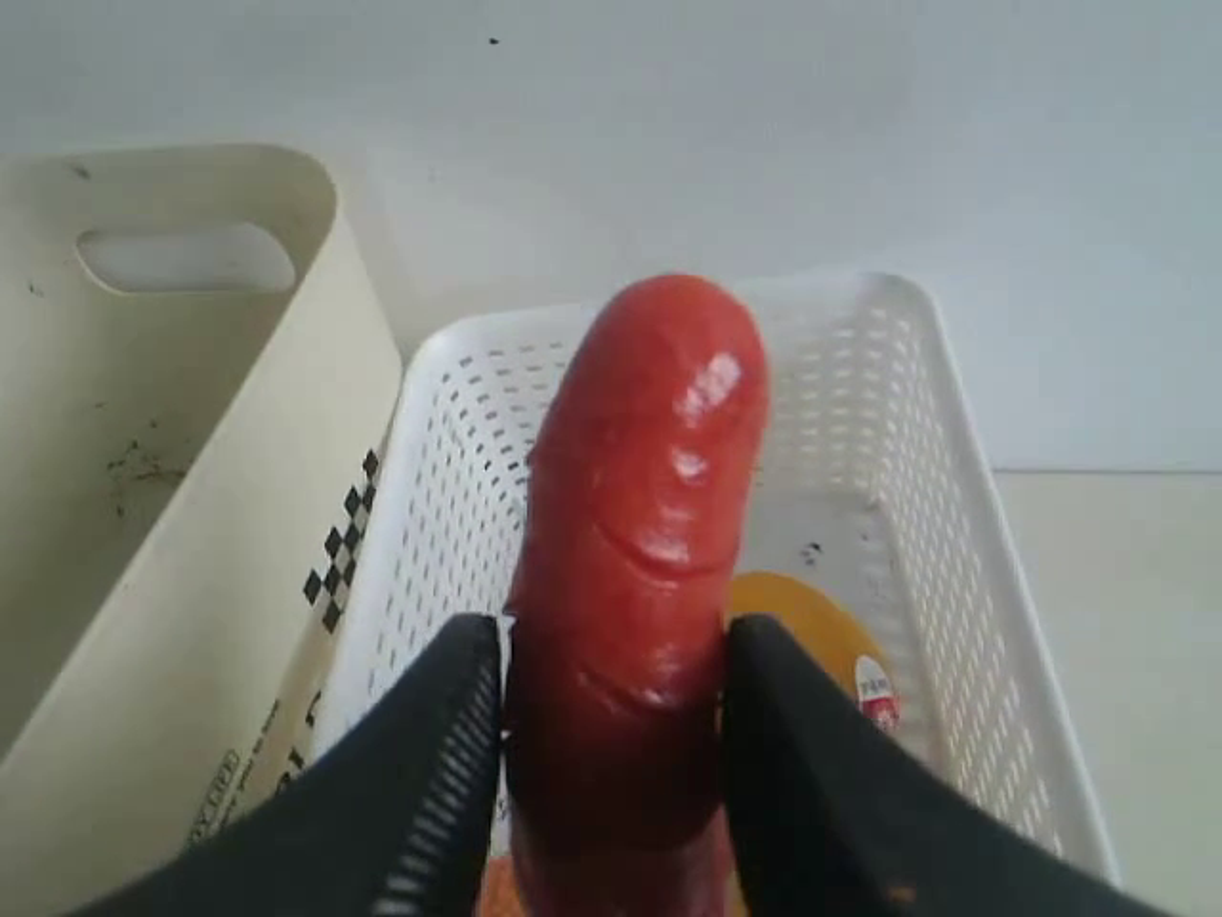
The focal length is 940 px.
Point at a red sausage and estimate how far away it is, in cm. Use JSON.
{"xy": [640, 518], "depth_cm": 10.0}
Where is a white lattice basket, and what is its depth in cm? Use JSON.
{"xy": [917, 497], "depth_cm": 26.4}
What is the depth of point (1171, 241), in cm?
24.3
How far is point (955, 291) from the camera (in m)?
0.27
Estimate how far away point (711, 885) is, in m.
0.11
